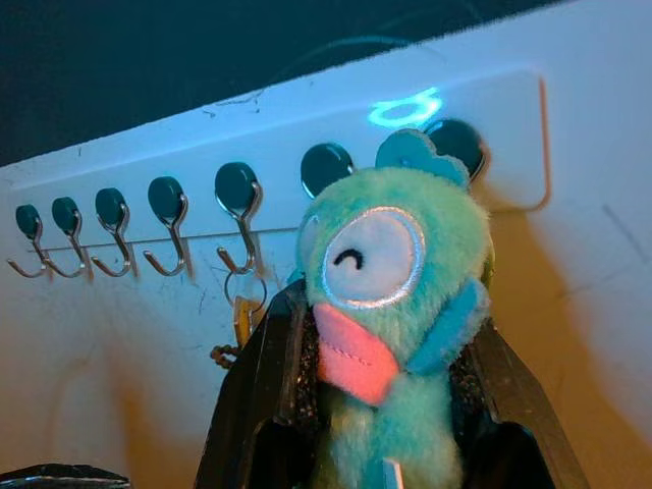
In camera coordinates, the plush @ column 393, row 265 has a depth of 0.075m.
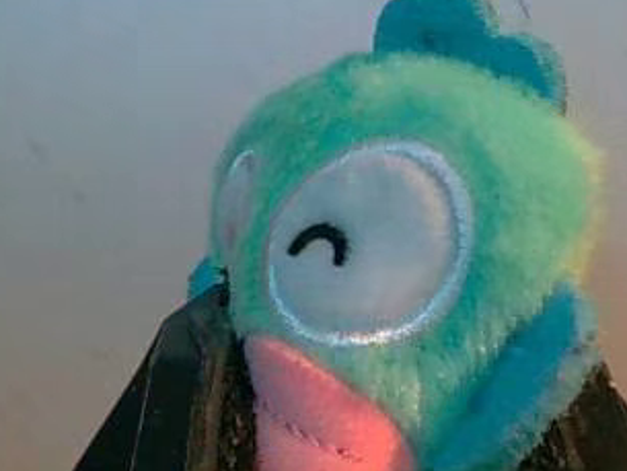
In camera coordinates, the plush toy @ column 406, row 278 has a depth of 0.079m.
